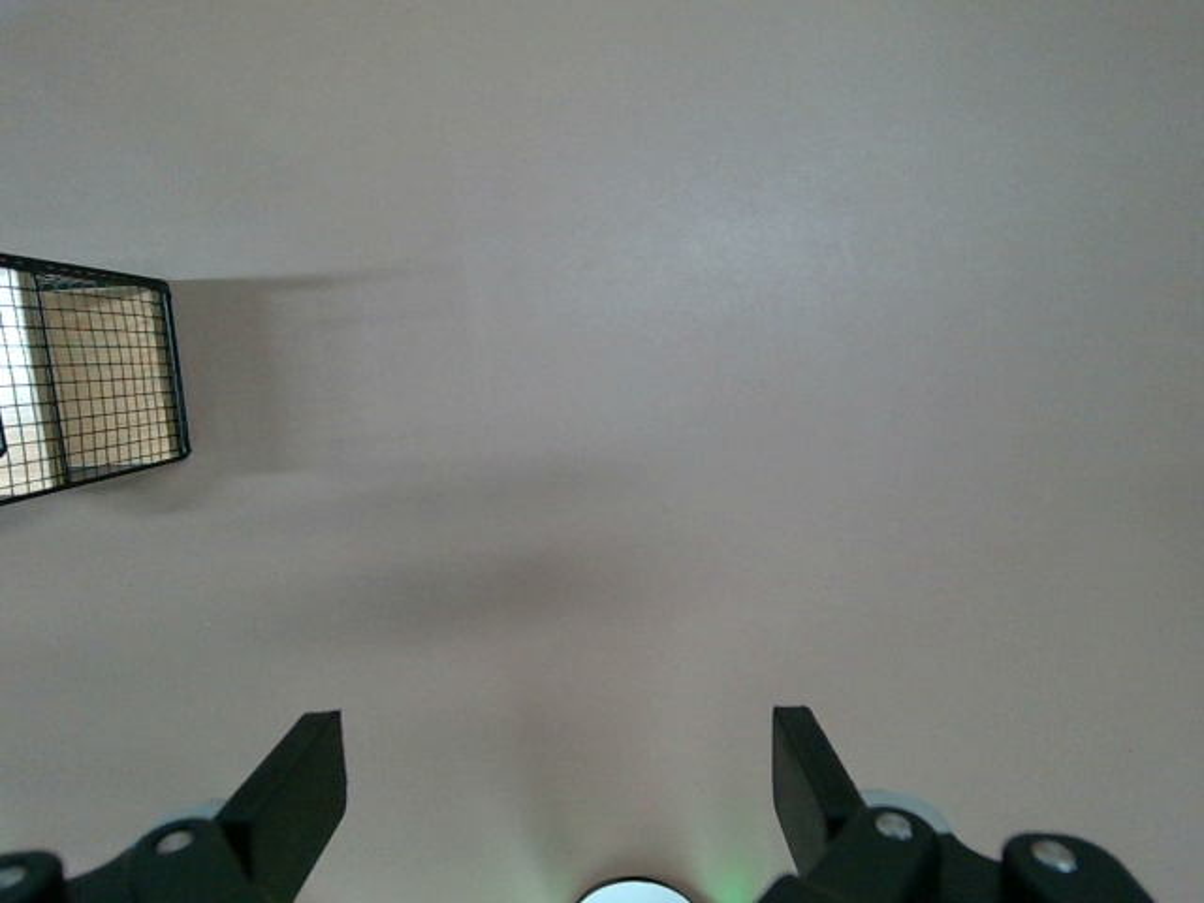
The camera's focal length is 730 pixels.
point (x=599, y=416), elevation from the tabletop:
0.0 centimeters.
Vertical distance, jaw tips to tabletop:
48.8 centimeters.
